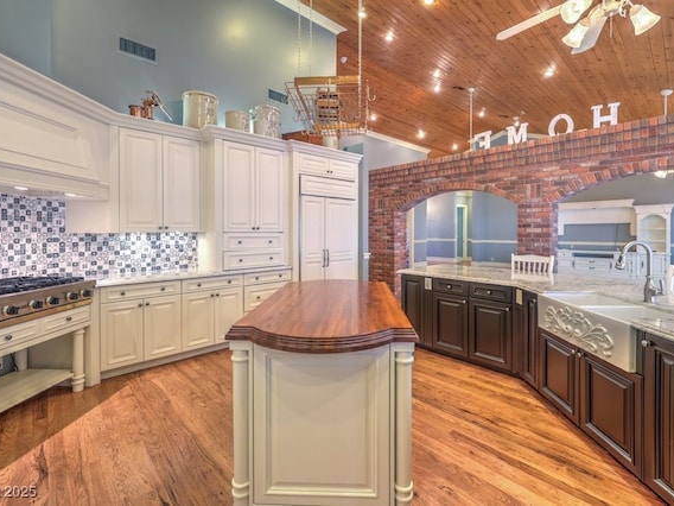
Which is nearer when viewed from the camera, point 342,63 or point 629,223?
point 342,63

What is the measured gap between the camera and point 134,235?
3715 mm

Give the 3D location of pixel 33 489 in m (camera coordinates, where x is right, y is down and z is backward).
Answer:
(-1.52, 1.19, -1.80)

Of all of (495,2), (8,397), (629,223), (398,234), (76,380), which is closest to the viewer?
(8,397)

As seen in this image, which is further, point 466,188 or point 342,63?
point 342,63

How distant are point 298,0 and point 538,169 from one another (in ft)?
12.4

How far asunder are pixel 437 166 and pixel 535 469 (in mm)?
4075

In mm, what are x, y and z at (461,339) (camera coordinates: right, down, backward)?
(1278, 883, -3515)

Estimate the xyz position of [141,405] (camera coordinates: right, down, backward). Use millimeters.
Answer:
(-1473, 1155, -2682)

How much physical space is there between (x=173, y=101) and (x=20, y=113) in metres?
1.77

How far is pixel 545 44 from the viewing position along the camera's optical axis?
4115 millimetres

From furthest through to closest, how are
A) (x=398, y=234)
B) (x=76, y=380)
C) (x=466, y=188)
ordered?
1. (x=398, y=234)
2. (x=466, y=188)
3. (x=76, y=380)

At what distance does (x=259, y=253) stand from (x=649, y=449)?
144 inches

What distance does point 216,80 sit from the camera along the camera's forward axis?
4297 mm

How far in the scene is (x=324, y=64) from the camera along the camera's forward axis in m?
5.19

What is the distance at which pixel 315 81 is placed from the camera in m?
2.28

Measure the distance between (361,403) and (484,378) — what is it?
2117 millimetres

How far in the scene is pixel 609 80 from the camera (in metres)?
4.89

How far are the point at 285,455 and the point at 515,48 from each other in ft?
16.6

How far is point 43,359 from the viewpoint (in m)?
3.02

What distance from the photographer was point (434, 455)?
2025mm

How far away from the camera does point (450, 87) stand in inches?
228

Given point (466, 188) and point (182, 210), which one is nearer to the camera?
point (182, 210)
